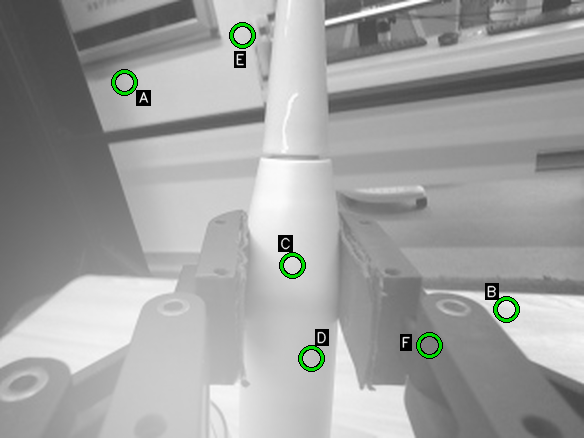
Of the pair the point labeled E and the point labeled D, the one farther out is the point labeled E.
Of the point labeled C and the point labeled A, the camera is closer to the point labeled C.
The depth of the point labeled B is 403 millimeters.
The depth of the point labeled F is 68 millimeters.
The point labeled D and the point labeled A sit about 1634 millimeters from each other.
